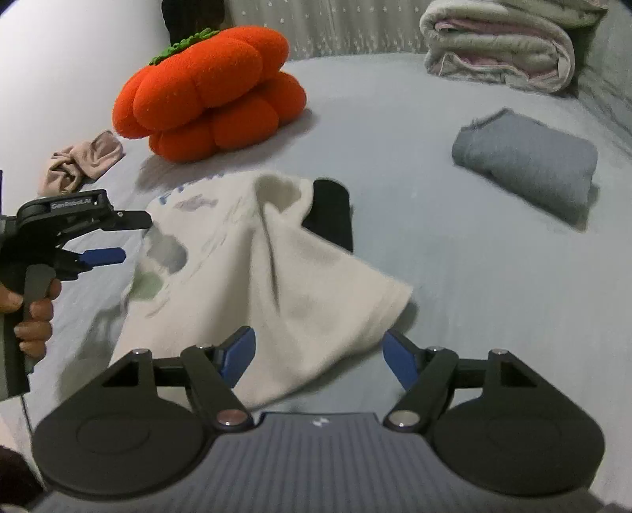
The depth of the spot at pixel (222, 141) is 17.9 inches.
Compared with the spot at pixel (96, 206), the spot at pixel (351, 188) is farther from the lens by 5.9 inches.
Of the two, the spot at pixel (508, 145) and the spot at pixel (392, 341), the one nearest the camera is the spot at pixel (392, 341).
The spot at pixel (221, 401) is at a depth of 2.4 inches.
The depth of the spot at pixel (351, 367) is 7.5 inches.
